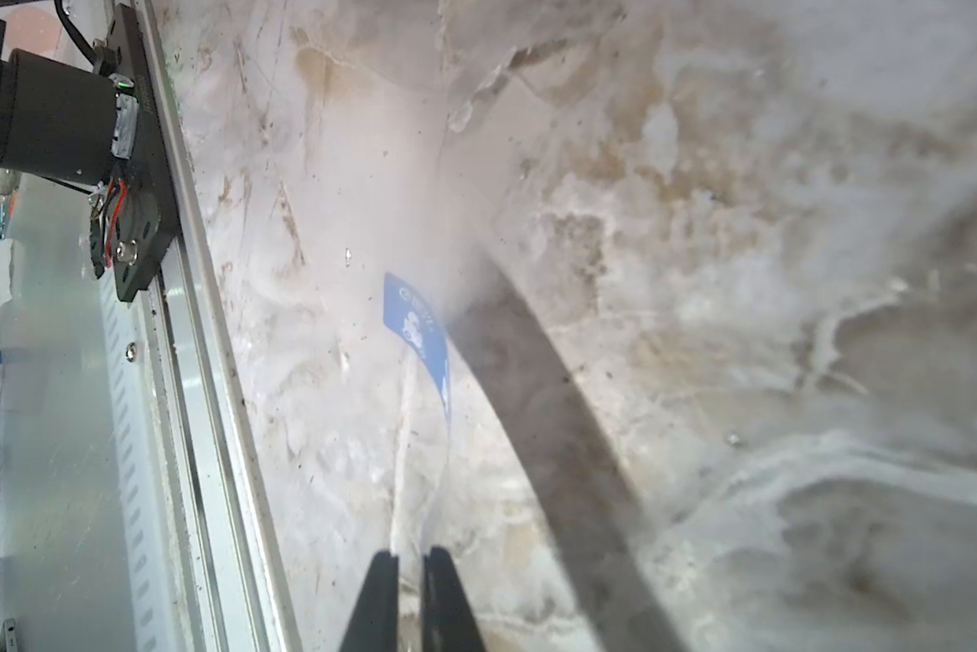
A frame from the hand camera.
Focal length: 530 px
Find the gripper displacement, left-right and up-down in the camera view, that aligns it with the blue label at (414, 323).
Roughly 0.0 in left and 0.4 in up.
Let me know the depth of the blue label at (414, 323).
About 5.8 in from the camera.
